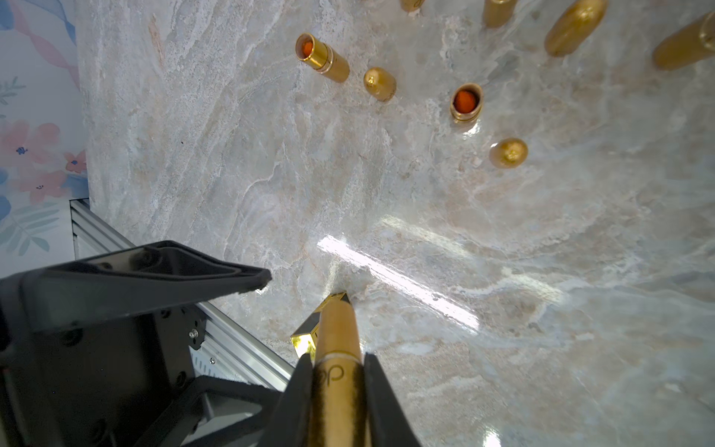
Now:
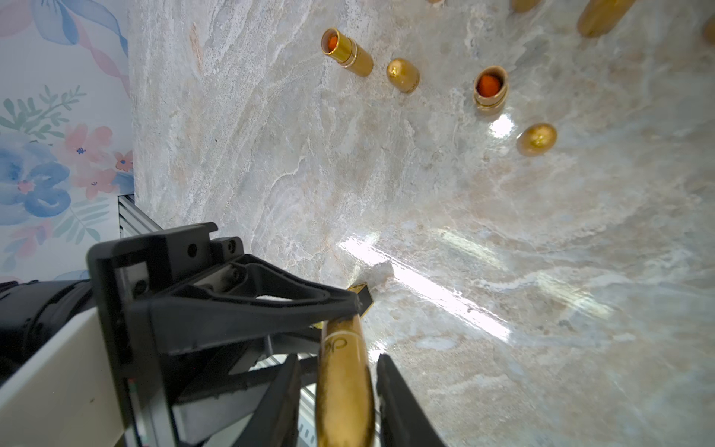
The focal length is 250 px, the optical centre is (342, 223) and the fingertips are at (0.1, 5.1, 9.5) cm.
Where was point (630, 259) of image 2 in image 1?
[590, 265]
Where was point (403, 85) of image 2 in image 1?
[380, 94]
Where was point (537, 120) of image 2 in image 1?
[509, 134]
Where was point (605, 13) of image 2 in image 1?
[570, 35]
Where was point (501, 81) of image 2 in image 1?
[477, 98]
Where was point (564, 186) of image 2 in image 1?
[533, 197]
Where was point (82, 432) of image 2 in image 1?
out of view
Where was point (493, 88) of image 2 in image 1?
[470, 105]
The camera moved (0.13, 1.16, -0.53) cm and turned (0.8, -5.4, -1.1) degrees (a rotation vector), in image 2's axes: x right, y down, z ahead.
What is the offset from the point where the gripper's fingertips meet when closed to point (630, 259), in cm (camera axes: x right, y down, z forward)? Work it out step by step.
In image 1: (590, 265)
Lens distortion: small
Corrected for the turn = (590, 265) rotated by (-0.8, 5.4, 1.1) degrees = (642, 279)
Shift in y = 279 - 259 = 20 px
Pixels from centre = 279 - 223 = 56 px
Depth = (focal length * move down - pixels from centre * move ahead) / shift = (250 * 1.16 - 56 * (-0.53)) / 20 = (290 - (-29.68)) / 20 = 319.68 / 20 = 16.0 cm
Right of the camera: about 18.5 cm
Down from the camera: about 2.1 cm
Offset = (right, down, depth) - fingertips = (18.5, 2.1, 16.0) - (0.1, 5.1, 9.5) = (18.4, -3.0, 6.5) cm
If I closed now, would that point be between the fingertips? no
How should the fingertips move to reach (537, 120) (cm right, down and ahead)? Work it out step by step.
In image 1: (509, 134)
Lens distortion: small, but non-square pixels can throw off triangulation
Depth by eye: about 17.6 cm
Right of the camera: about 13.8 cm
Down from the camera: about -6.8 cm
Offset = (right, down, depth) - fingertips = (13.8, -6.8, 17.6) - (0.1, 5.1, 9.5) = (13.7, -11.9, 8.1) cm
If I closed now, would that point be between the fingertips? no
